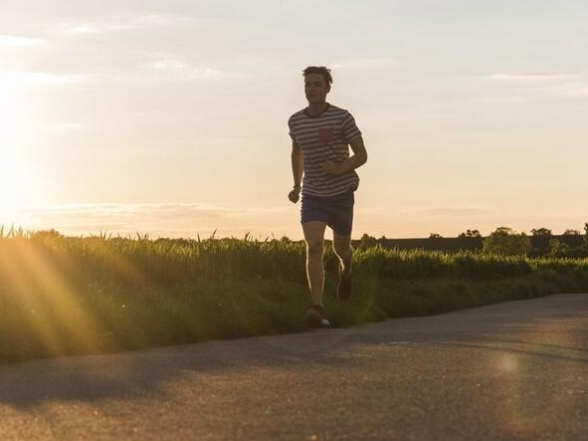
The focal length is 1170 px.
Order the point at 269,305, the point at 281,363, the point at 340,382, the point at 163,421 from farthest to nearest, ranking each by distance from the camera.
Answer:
the point at 269,305 → the point at 281,363 → the point at 340,382 → the point at 163,421

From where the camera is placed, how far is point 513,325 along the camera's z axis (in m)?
11.4

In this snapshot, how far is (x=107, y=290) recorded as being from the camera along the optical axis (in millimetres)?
10918

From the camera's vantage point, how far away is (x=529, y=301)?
68.6 feet

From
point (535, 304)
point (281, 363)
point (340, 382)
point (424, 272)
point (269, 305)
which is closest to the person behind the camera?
point (340, 382)

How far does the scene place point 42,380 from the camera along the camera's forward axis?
21.0ft

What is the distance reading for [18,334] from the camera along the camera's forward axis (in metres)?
8.18

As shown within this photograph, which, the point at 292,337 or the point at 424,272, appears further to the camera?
the point at 424,272

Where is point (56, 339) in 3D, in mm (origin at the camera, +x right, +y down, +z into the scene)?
(-1717, 865, 8393)

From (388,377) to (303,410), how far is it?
136cm

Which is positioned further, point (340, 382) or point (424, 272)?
point (424, 272)

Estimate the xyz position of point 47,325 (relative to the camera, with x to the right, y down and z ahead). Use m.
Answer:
(-1.82, 0.77, 8.59)

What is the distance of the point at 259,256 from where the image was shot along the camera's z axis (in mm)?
17196

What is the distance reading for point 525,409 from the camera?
514cm

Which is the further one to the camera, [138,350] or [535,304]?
[535,304]

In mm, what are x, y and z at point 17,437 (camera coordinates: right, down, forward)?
(-1038, 815, 4356)

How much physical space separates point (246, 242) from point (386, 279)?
3.44 metres

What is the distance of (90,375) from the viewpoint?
6636 millimetres

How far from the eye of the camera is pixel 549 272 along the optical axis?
103ft

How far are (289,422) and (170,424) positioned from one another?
0.47 metres

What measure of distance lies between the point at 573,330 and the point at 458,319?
292cm

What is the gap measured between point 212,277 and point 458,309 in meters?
4.70

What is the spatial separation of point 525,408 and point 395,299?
406 inches
